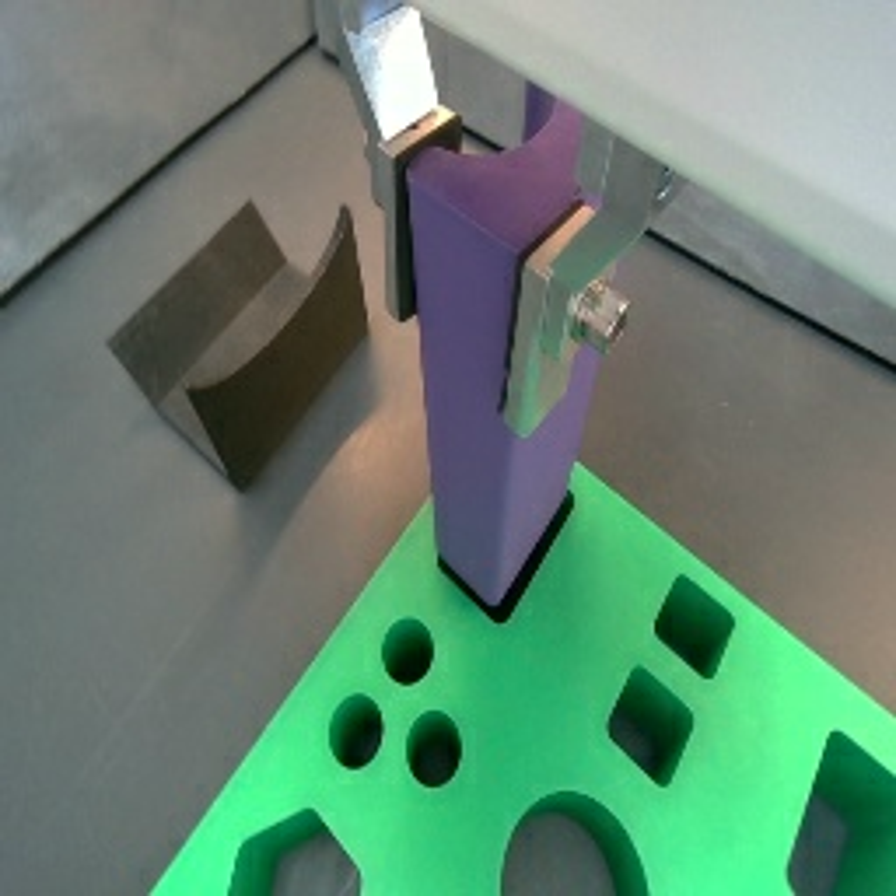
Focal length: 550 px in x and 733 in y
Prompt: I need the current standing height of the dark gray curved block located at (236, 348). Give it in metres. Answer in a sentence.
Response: The dark gray curved block located at (236, 348) rises 0.066m from the table.

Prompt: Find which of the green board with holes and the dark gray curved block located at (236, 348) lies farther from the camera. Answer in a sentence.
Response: As for the green board with holes and the dark gray curved block located at (236, 348), the farther away is the dark gray curved block.

